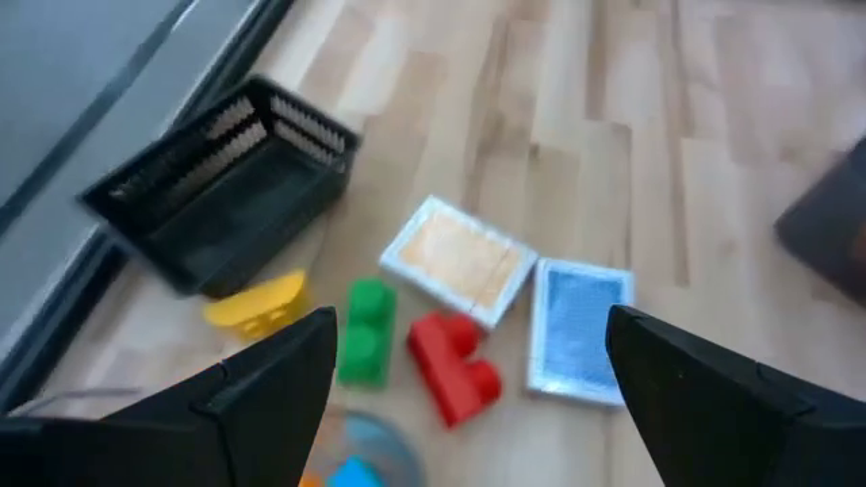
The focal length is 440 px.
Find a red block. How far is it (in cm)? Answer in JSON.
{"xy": [464, 383], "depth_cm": 25.0}
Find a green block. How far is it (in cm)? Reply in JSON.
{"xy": [366, 344], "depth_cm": 25.3}
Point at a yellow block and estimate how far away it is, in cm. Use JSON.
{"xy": [275, 303], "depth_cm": 26.8}
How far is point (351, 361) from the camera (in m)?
0.249
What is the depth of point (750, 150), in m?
0.385
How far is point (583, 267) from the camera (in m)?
0.302
